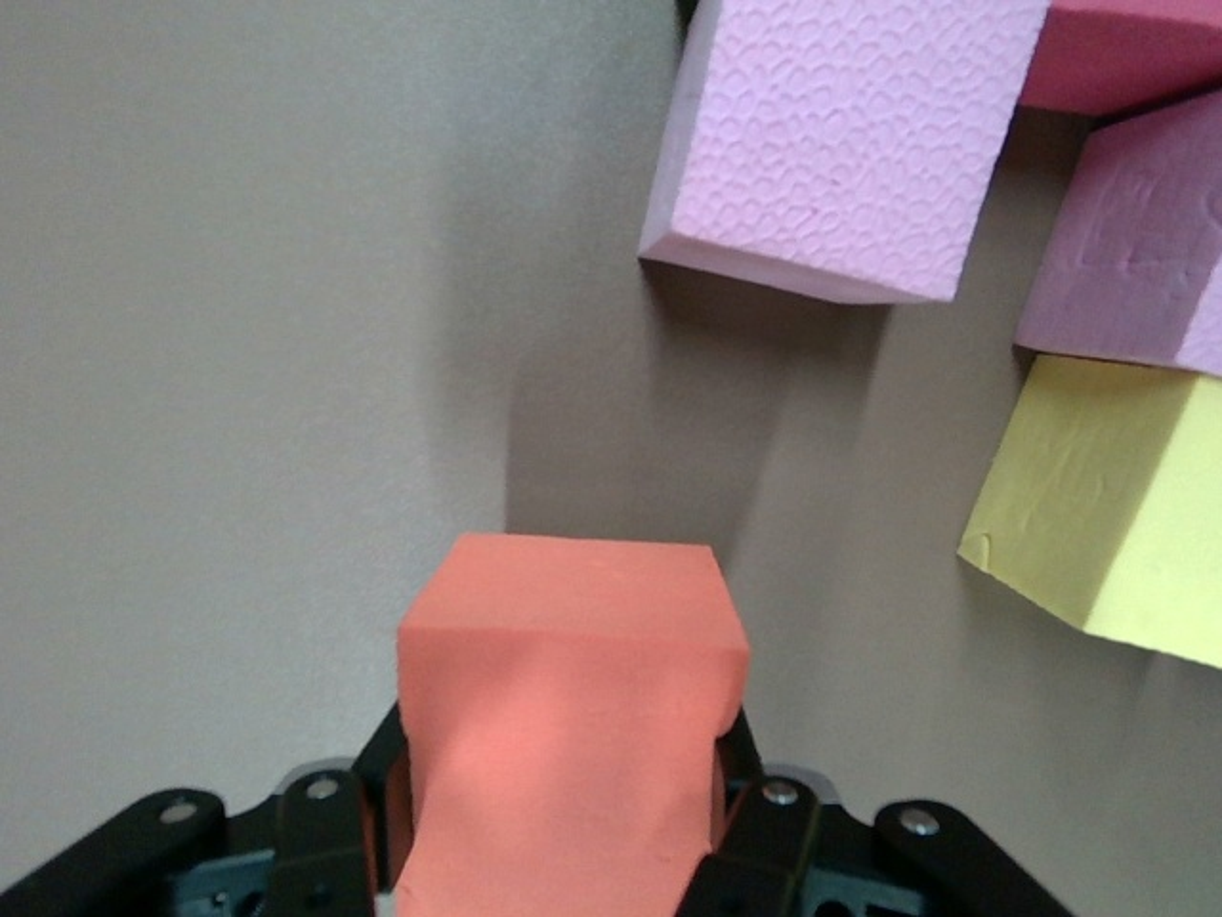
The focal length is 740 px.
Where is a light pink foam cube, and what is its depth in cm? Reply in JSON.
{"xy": [1127, 287], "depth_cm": 17.3}
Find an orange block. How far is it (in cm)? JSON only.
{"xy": [575, 669], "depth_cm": 13.0}
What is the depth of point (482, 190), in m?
0.197
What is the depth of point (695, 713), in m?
0.132
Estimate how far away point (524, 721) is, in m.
0.131
